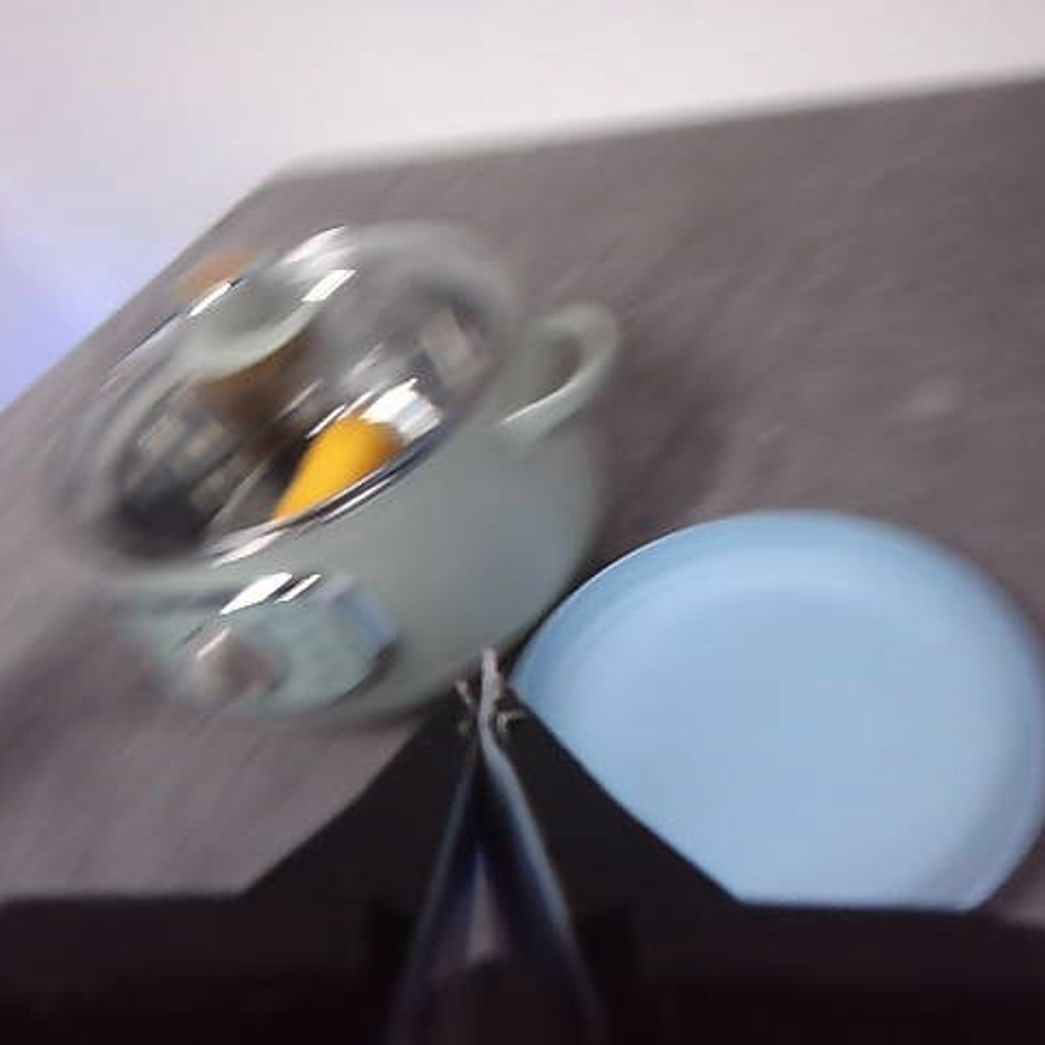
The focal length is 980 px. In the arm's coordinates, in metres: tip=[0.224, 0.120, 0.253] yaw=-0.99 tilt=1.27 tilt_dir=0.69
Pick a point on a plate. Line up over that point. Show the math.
Plate: at (815, 706)
Going straight down, the gripper lands: below the image
Offset right in the image ≈ 0.062 m
Offset up in the image ≈ 0.162 m
Image right, in the arm's axes = (cos(yaw), sin(yaw)) = (cos(-0.99), sin(-0.99)) = (0.549, -0.836)
Image up, in the arm's axes = (-sin(yaw), cos(yaw)) = (0.836, 0.549)
Move = offset right · image right + offset up · image up = 0.062 · (0.549, -0.836) + 0.162 · (0.836, 0.549) = (0.169, 0.037) m
Goal = tip + move = (0.224, 0.120) + (0.169, 0.037) = (0.393, 0.157) m
Distance to move = √(0.169² + 0.037²) = 0.173 m
Lined up before moving (within 0.02 m)? 0.173 ≥ 0.02, so no
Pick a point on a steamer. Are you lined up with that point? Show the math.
Steamer: at (425, 547)
Going straight down, the gripper lands: below the image
Offset right in the image ≈ -0.068 m
Offset up in the image ≈ 0.204 m
Image right, in the arm's axes = (cos(yaw), sin(yaw)) = (cos(-0.99), sin(-0.99)) = (0.549, -0.836)
Image up, in the arm's axes = (-sin(yaw), cos(yaw)) = (0.836, 0.549)
Move = offset right · image right + offset up · image up = -0.068 · (0.549, -0.836) + 0.204 · (0.836, 0.549) = (0.133, 0.169) m
Goal = tip + move = (0.224, 0.120) + (0.133, 0.169) = (0.357, 0.289) m
Distance to move = √(0.133² + 0.169²) = 0.215 m
Lined up (within 0.02 m)? 0.215 ≥ 0.02, so no
